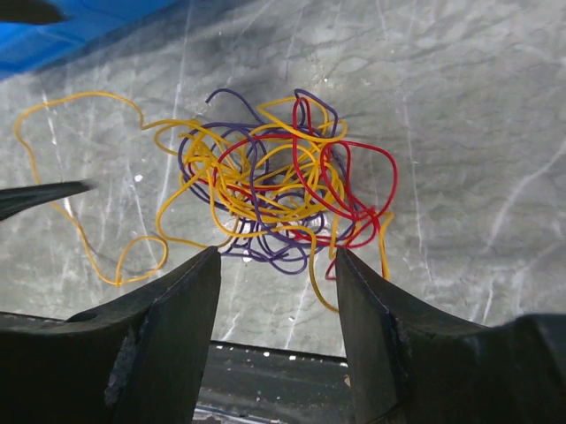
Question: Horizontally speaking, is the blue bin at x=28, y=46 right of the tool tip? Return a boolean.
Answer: False

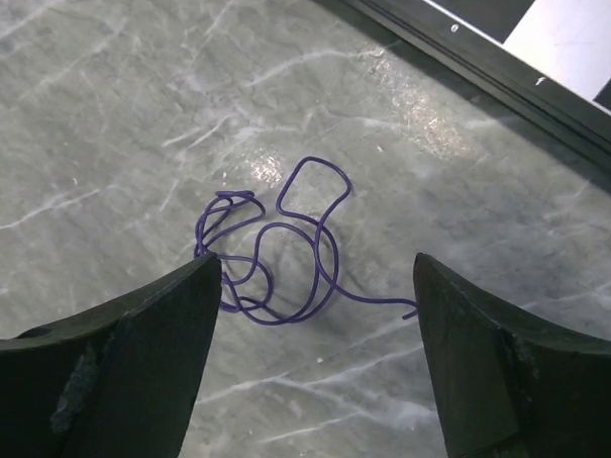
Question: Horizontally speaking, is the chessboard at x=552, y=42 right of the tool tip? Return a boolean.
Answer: True

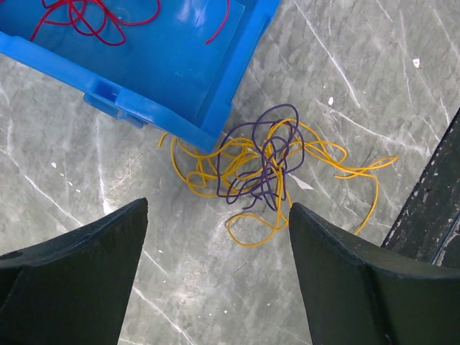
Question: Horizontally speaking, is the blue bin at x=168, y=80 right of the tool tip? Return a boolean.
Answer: False

